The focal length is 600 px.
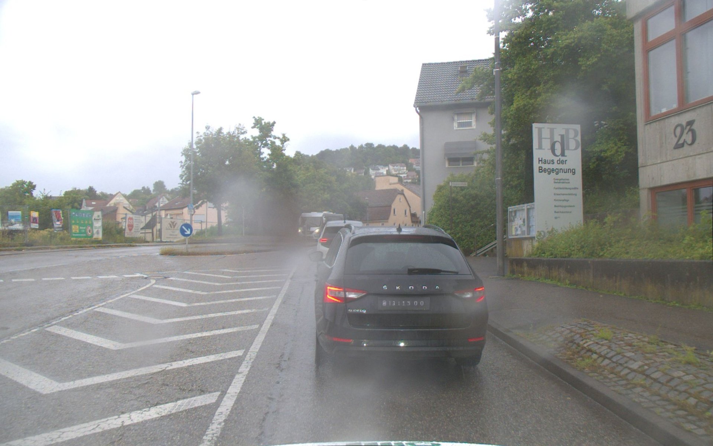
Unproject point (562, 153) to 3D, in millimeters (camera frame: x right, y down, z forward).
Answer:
(5199, -1639, 15604)

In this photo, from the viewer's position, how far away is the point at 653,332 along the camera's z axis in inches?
271

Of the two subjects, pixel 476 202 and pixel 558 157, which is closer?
pixel 558 157

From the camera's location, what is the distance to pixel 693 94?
1311 cm

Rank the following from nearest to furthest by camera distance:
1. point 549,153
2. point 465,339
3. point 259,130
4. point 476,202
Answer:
1. point 465,339
2. point 549,153
3. point 476,202
4. point 259,130

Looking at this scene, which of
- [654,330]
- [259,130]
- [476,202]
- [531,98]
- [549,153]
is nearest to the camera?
[654,330]

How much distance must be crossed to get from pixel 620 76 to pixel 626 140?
2284 millimetres

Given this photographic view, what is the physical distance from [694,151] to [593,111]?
637 centimetres

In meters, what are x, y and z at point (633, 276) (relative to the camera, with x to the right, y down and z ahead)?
(4.89, 0.98, 10.81)

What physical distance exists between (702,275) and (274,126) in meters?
48.8

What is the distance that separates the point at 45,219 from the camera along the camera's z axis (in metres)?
34.4

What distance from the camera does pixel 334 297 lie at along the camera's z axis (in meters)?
5.37

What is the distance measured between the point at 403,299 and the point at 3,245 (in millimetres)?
30708

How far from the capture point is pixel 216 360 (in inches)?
261

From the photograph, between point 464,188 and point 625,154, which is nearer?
point 625,154

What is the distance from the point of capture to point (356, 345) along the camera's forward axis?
519 cm

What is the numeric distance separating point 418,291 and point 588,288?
772cm

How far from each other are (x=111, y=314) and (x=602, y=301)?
8081 mm

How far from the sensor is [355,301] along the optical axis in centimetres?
528

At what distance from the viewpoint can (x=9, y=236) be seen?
30754mm

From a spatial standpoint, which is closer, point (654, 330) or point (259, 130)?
point (654, 330)

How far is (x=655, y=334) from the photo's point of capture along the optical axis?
21.0ft

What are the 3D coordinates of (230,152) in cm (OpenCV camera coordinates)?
(-1017, -493, 4630)
